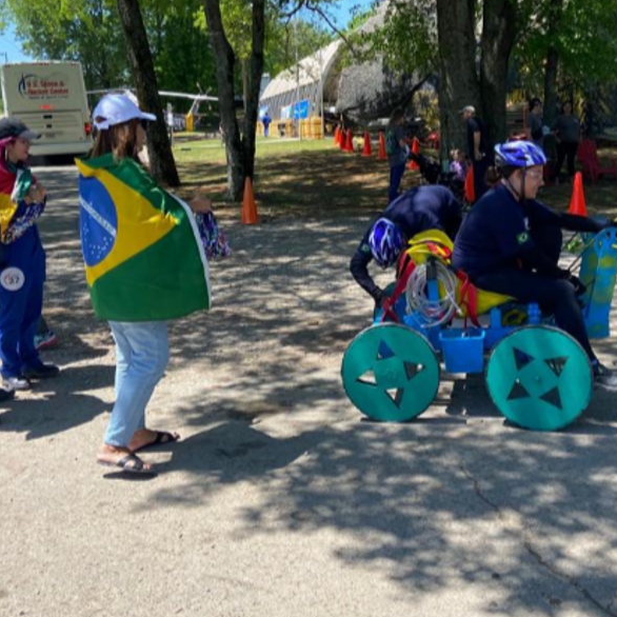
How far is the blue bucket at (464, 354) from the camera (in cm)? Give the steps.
Endpoints: (441, 351), (484, 351)
True size ≈ 24.5 cm
Apparent size = 484 − 441 = 43 px
Focal length ≈ 960 px
Depth = focal length × true size / apparent size = 960 × 24.5 / 43 = 547.0 cm
